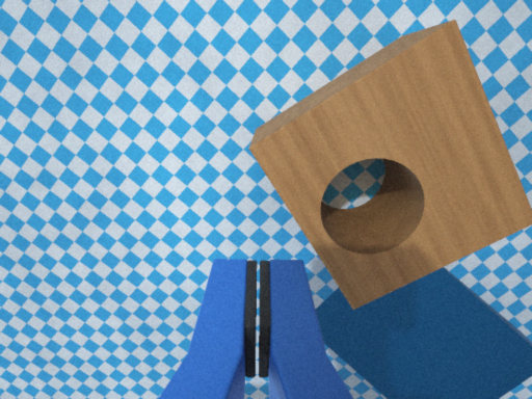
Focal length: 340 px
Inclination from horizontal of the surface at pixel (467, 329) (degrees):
12
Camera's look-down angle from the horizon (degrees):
70
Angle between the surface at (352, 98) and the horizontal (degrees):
0
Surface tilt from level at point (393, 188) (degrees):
90
